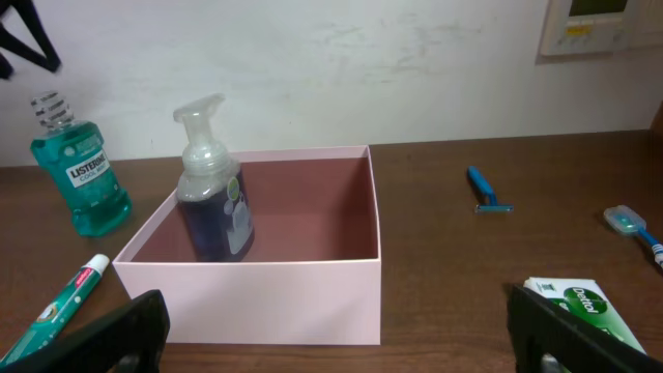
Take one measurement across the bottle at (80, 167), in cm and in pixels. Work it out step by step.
Actual size ≈ 17.6 cm
Endpoints: (40, 95), (114, 227)
Size in pixels = √((114 - 40)² + (227 - 95)²) = 151 px
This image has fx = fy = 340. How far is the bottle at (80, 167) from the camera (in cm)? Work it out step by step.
Depth = focal length · actual size / size in pixels = 340 · 17.6 / 151 = 39.6 cm
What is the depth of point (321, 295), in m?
0.236
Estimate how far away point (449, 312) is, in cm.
29.1
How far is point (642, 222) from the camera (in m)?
0.352
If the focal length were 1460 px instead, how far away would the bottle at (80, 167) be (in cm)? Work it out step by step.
Depth = focal length · actual size / size in pixels = 1460 · 17.6 / 151 = 170.2 cm
